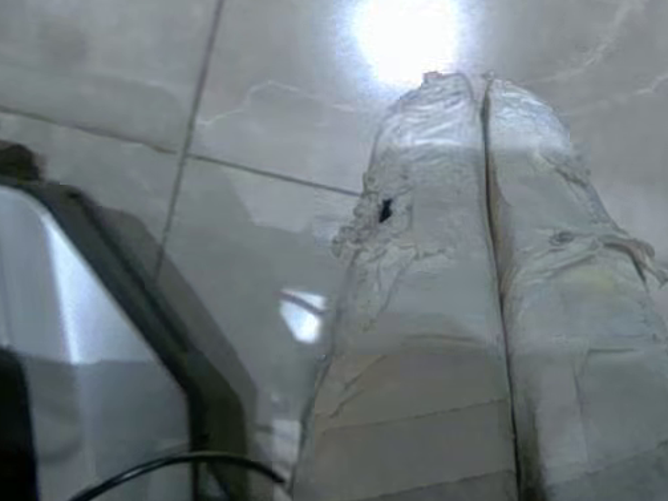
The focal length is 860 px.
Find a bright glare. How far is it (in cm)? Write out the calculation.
Pixel: (408, 11)
Opposite edges: (356, 41), (458, 21)
Size in pixels = √((458 − 356)² + (41 − 21)²) = 104 px
Real size ≈ 8.7 cm
Distance from the camera = focal length × real size / size in pixels = 860 × 8.7 / 104 = 71.9 cm
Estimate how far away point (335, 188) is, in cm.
71.2
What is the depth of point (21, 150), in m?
0.695
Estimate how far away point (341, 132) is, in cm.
71.1
